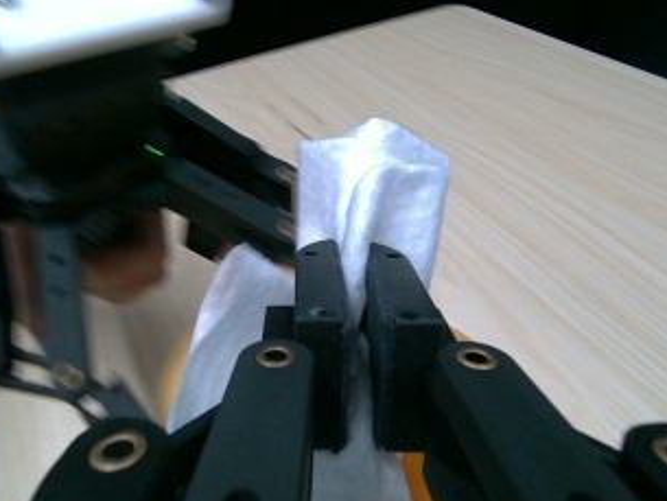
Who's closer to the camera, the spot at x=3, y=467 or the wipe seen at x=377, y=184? wipe seen at x=377, y=184
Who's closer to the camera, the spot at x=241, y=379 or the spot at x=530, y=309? spot at x=241, y=379
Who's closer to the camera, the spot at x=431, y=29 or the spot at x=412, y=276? spot at x=412, y=276
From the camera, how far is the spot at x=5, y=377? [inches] 4.6
